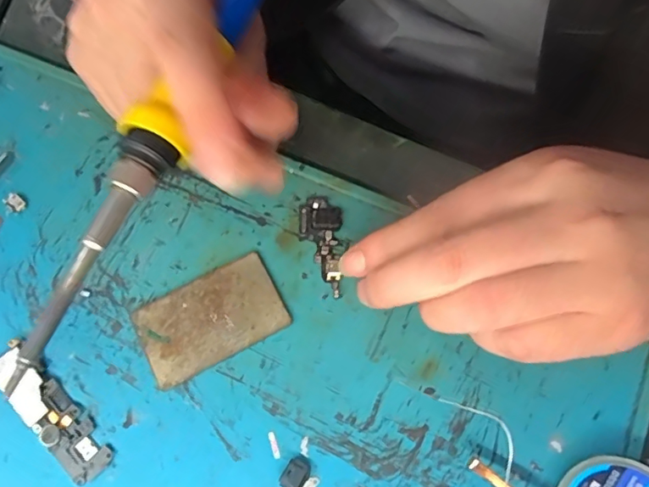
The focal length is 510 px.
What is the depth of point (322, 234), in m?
0.226
